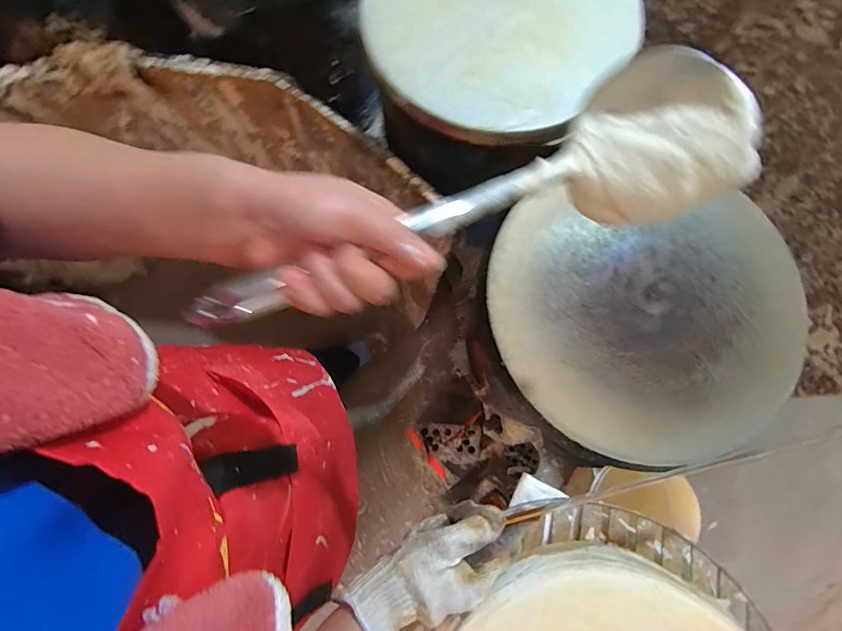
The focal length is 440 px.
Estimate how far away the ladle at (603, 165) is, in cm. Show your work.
Edges: (189, 322), (740, 79)
Real span ≈ 36.9 cm
Span in the image = √((740 − 189)² + (322 − 79)²) = 602 px
Depth = focal length × real span ÷ span in the image = 440 × 36.9 ÷ 602 = 27.0 cm
